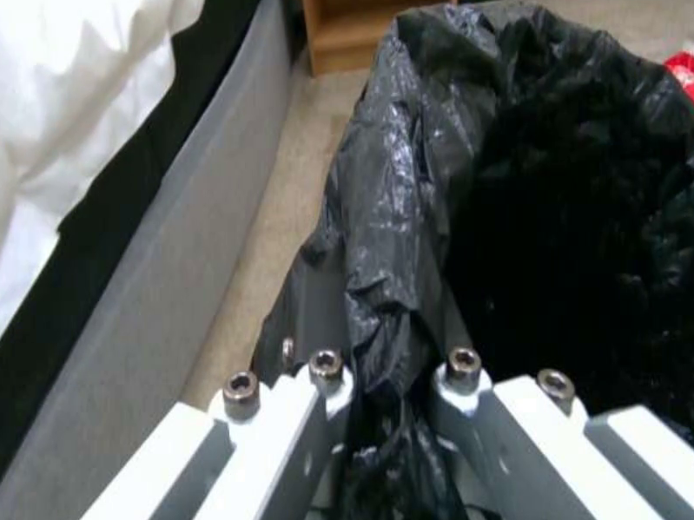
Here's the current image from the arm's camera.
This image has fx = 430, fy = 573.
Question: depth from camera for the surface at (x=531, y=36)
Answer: 15.2 cm.

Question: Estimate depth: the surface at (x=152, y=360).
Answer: 52.5 cm.

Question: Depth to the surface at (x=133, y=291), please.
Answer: 49.5 cm.

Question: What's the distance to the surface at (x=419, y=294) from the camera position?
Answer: 10.2 cm.

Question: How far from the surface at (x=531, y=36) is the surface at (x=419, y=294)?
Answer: 9.6 cm.

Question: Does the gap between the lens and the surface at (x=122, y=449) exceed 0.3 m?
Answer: Yes.

